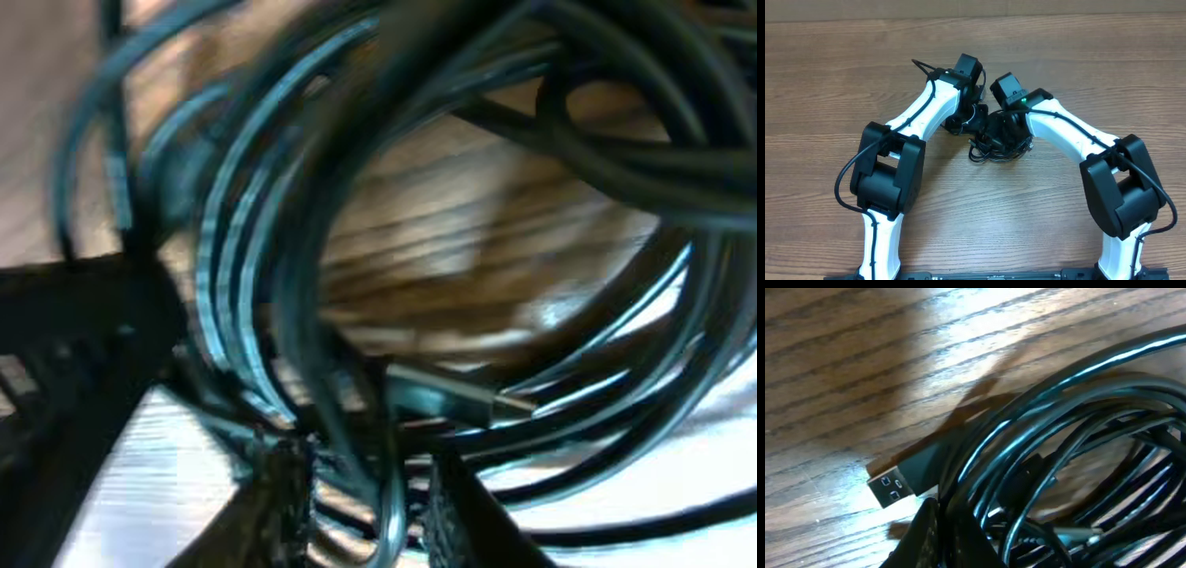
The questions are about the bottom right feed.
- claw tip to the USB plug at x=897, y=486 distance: 2.1 centimetres.
